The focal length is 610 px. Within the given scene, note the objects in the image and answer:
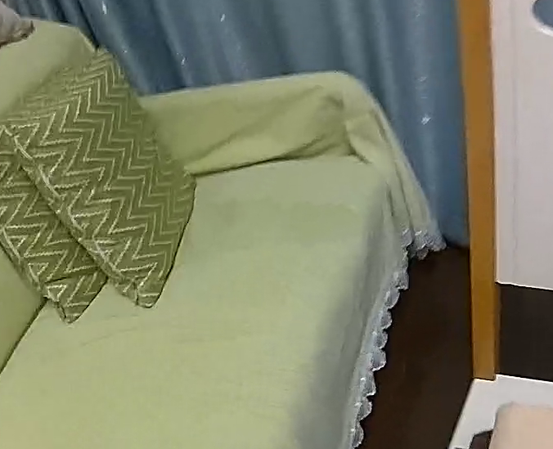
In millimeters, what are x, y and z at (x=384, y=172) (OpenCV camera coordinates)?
(207, -103, 1177)

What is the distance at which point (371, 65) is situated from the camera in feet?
4.05

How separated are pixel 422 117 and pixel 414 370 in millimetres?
534

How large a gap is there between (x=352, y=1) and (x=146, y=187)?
537mm

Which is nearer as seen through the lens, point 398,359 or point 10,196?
point 10,196

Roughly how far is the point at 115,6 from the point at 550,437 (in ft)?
4.05

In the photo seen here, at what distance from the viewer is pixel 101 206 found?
94.8 cm

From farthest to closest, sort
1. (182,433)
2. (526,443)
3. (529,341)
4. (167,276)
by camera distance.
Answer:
(529,341), (167,276), (182,433), (526,443)

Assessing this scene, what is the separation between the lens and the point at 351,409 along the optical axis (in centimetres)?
92.9

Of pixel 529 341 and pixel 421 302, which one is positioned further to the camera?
pixel 421 302

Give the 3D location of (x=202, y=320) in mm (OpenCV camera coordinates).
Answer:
(-114, 142, 927)

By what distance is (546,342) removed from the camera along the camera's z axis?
1190mm

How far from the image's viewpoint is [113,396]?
0.85 meters

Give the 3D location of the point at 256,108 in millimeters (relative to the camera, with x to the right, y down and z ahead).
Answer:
(-45, -235, 1226)

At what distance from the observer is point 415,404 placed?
1.15 meters

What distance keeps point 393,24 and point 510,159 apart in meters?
0.69

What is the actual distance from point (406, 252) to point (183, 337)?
549 mm

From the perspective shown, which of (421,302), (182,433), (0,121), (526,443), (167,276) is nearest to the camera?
(526,443)

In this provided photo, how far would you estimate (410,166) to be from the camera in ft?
4.34

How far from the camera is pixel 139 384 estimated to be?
85.3 centimetres

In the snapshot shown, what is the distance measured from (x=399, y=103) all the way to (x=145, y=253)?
608mm

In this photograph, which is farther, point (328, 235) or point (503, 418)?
point (328, 235)

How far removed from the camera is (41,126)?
2.895 feet
